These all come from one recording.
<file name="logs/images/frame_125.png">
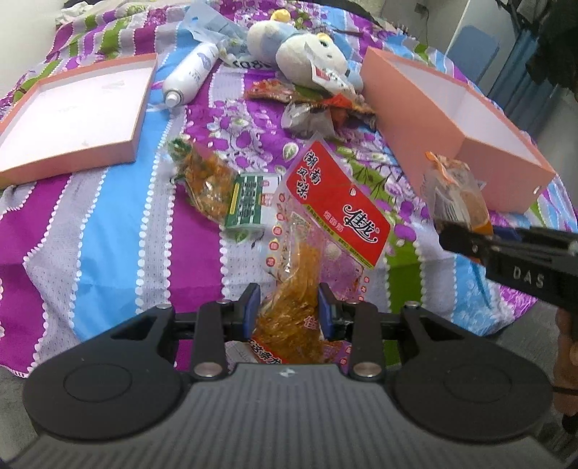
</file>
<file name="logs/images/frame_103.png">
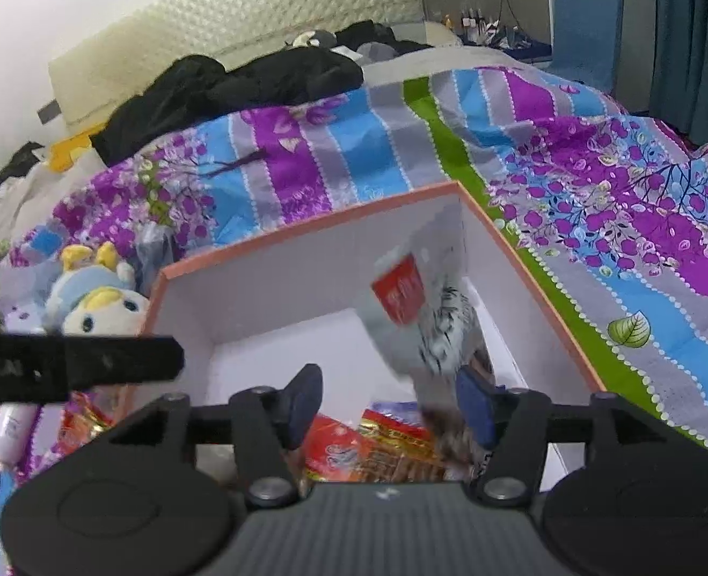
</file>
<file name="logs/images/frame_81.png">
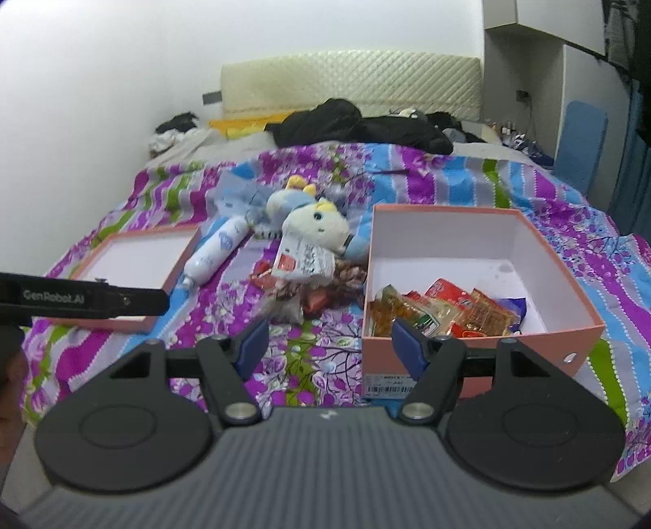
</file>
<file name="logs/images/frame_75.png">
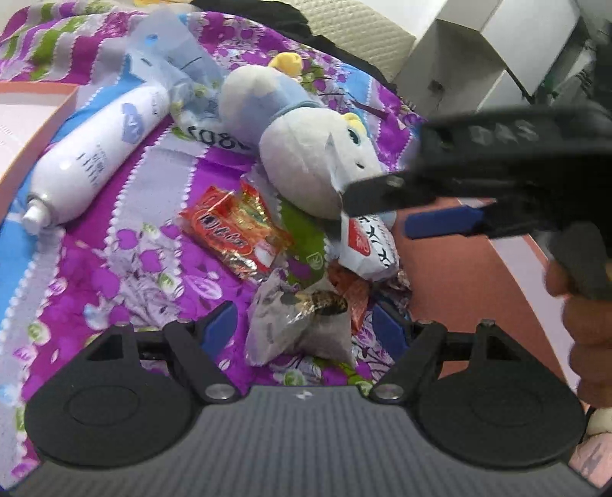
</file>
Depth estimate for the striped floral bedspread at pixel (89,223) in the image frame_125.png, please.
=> 21.5 cm
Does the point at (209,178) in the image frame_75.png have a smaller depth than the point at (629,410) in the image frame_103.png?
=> no
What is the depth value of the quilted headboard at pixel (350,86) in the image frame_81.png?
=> 181.0 cm
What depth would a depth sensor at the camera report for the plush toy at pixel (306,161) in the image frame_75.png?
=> 24.7 cm
